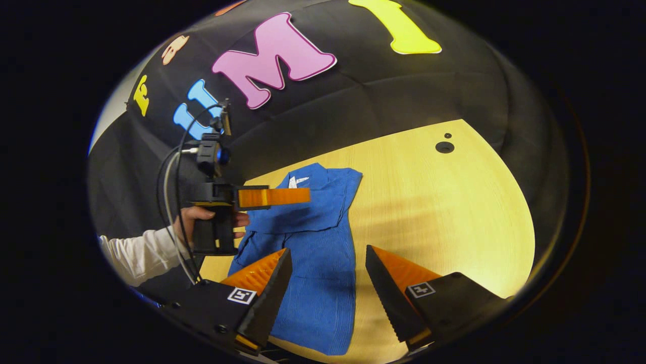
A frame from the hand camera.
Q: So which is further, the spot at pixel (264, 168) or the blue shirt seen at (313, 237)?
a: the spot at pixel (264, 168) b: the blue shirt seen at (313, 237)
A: a
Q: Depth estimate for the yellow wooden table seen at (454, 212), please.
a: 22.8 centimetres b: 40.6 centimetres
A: a
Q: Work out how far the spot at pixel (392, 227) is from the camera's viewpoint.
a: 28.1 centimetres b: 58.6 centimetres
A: a
